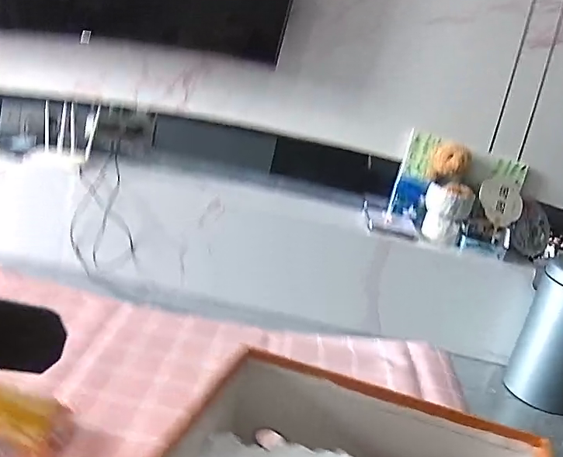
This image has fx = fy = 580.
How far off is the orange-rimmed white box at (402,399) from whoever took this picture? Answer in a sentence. The camera is 35.1 centimetres from the orange-rimmed white box at (402,399).
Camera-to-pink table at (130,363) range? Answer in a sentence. It's 52.9 centimetres away.
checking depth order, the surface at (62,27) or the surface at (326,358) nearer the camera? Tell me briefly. The surface at (326,358), it seems.
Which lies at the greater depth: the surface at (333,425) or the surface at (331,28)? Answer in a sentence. That would be the surface at (331,28).
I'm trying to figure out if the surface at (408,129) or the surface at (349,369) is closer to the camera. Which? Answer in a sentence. Pretty sure it's the surface at (349,369).
